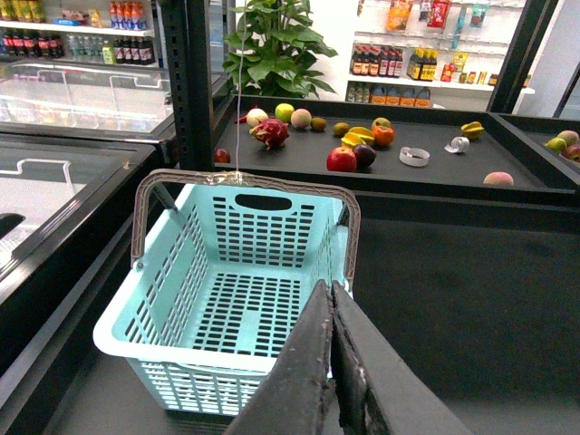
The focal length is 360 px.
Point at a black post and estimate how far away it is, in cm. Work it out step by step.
Pixel: (186, 82)
Edges: (170, 85), (210, 84)
Size in the image = √((210 − 170)² + (85 − 84)²) = 40 px
Physical size ≈ 9.3 cm
Depth = focal length × physical size / size in the image = 360 × 9.3 / 40 = 83.7 cm
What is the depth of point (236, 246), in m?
0.738
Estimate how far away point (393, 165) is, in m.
1.282
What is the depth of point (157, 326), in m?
0.514
